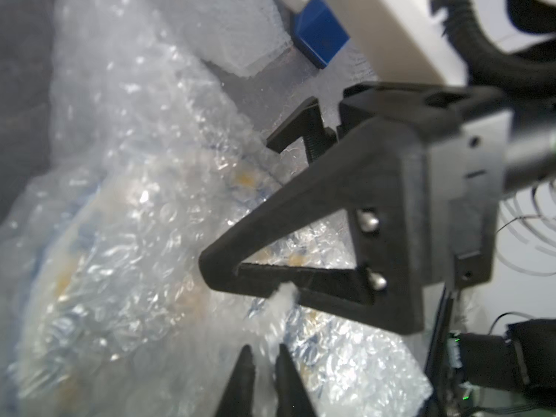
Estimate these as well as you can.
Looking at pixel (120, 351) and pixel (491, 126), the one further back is pixel (120, 351).
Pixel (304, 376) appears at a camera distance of 138 mm.
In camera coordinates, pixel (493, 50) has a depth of 80 mm.
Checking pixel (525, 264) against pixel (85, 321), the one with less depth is pixel (85, 321).
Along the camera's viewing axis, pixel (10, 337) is 77 mm out.
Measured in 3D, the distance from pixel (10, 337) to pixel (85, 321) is 20 mm.
